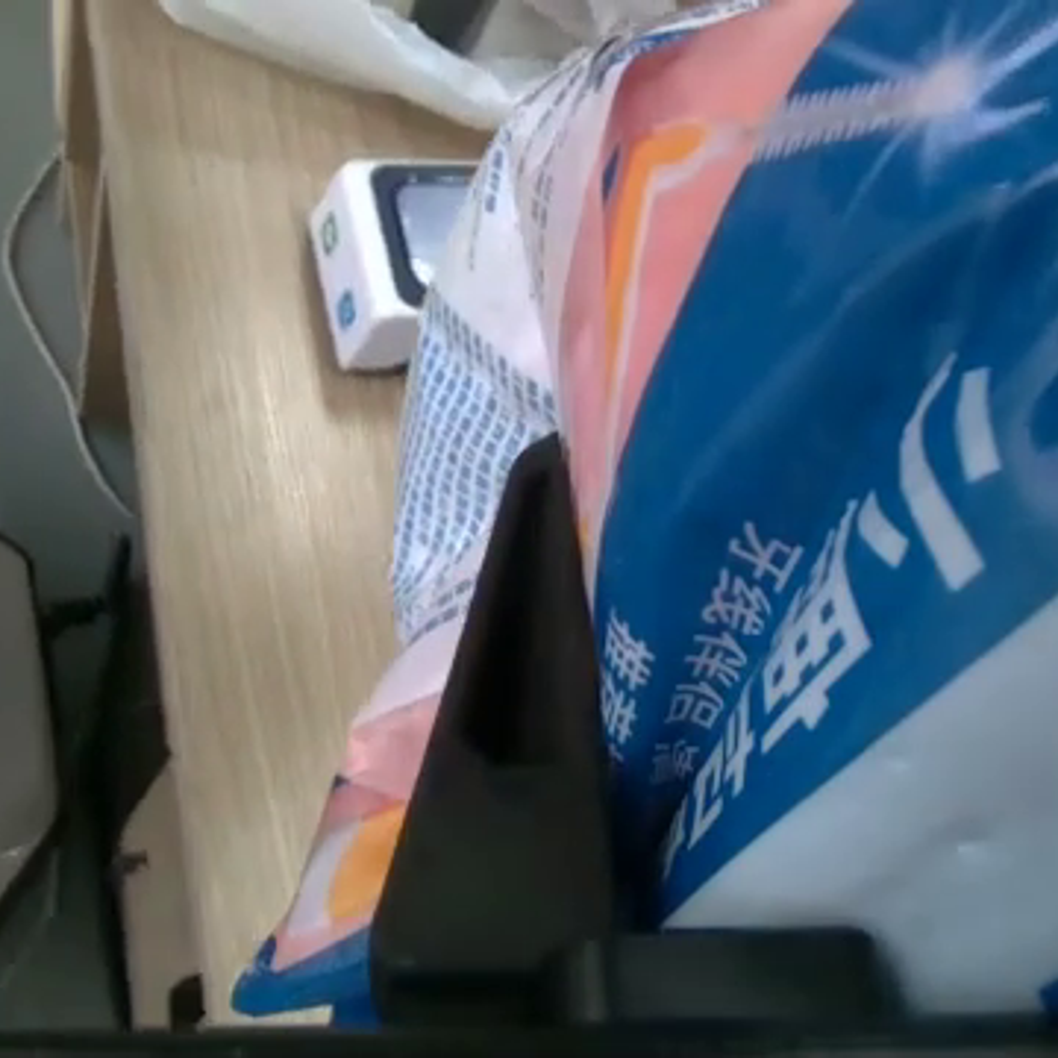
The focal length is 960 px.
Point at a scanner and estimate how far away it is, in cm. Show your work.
Pixel: (365, 263)
Edge pixels: (335, 360), (406, 160)
Apparent span = sqrt((406 - 335)^2 + (360 - 160)^2) = 212 px
True span: about 10.6 cm
Depth = focal length * true span / apparent span = 960 * 10.6 / 212 = 48.0 cm
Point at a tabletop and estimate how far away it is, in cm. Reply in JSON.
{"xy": [183, 589], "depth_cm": 42.0}
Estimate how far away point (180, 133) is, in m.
0.506
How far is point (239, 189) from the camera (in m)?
0.509
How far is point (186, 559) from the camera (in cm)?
42.5
